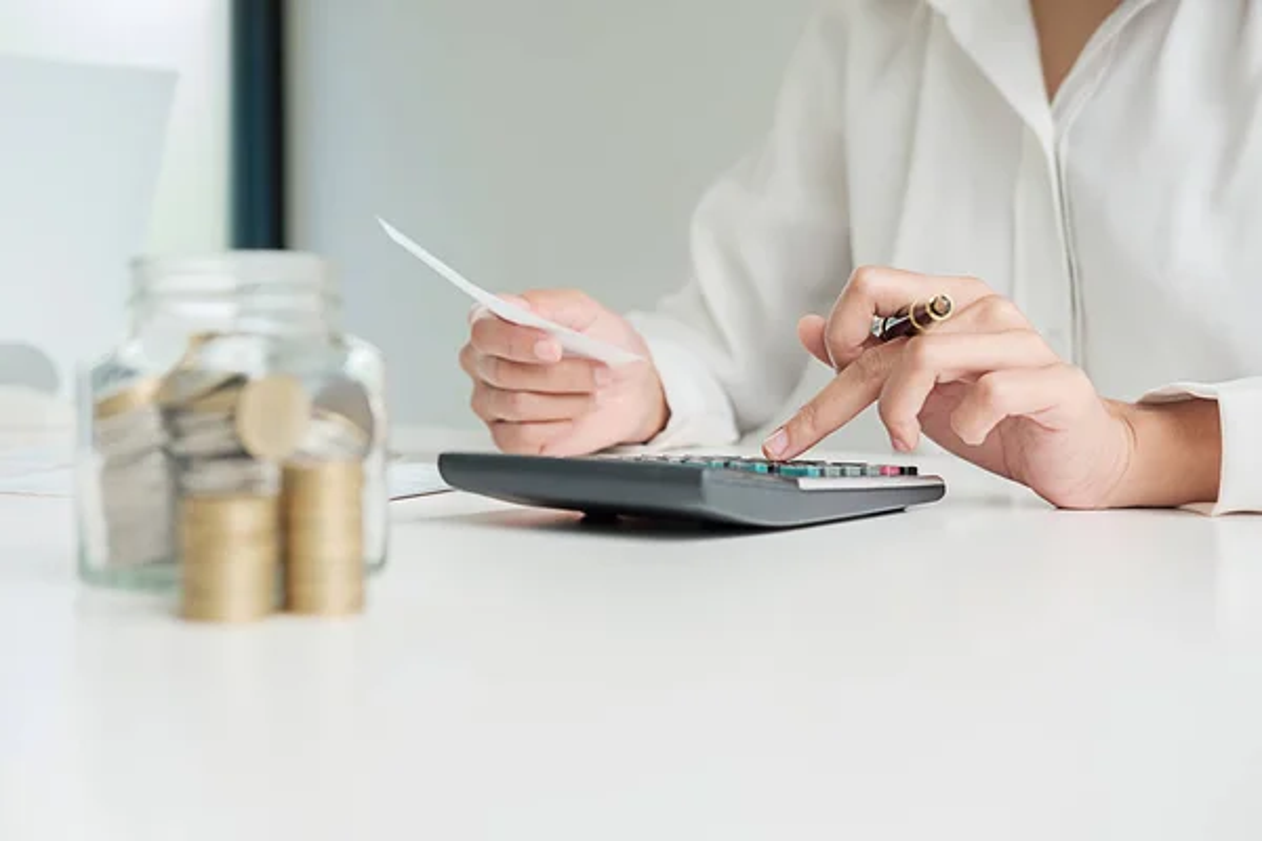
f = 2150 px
### Along the viewing direction, how far away is the gold coin @ x=230, y=549?
0.575 metres

### In terms of distance to the camera, which is greater: the silver coin @ x=194, y=385 or the black calculator?
the black calculator

### What's the distance to the point at x=871, y=318 from the camera position?
0.927 metres

### What's the distance to the glass jar @ x=224, y=411 from the camera position?
0.589 metres

### which of the point at x=1227, y=411 and the point at x=163, y=347 does the camera see from farther away
the point at x=1227, y=411

### What's the z-distance of the point at x=137, y=371 from the camera?
0.610 metres

### How far is it from the glass jar @ x=224, y=411 over to the black calculator @ x=695, y=486?
0.195 metres

